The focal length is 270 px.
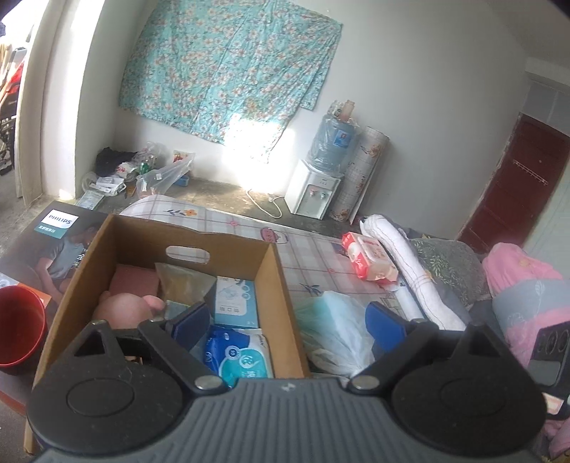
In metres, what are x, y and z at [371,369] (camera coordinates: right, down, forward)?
(0.023, 0.035, 0.066)

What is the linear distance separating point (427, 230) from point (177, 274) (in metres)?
2.831

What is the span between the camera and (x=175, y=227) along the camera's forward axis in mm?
397

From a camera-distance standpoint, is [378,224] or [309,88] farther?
[309,88]

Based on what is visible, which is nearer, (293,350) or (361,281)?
(293,350)

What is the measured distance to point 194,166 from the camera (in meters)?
1.846

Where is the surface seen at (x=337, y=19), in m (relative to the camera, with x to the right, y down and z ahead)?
(0.348, -1.588, 1.367)

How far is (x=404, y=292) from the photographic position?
0.660 m

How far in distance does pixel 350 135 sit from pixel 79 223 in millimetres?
1664

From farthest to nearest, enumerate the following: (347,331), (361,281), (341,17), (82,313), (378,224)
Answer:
(341,17)
(378,224)
(361,281)
(347,331)
(82,313)

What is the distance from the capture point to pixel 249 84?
1587 mm

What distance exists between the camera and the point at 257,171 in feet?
6.516

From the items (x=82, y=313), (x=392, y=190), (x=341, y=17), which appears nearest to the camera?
(x=82, y=313)

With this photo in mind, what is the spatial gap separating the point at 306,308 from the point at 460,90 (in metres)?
2.563

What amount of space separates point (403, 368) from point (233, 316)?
0.369m

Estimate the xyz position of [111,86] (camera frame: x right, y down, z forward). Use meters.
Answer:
(-1.106, -0.980, 1.163)

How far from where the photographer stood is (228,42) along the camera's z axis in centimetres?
139.0

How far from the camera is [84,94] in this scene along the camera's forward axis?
0.877 m

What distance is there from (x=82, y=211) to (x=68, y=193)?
866 mm

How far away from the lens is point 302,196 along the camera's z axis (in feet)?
6.221

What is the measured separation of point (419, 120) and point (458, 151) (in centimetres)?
64.1

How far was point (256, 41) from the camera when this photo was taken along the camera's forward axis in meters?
1.407
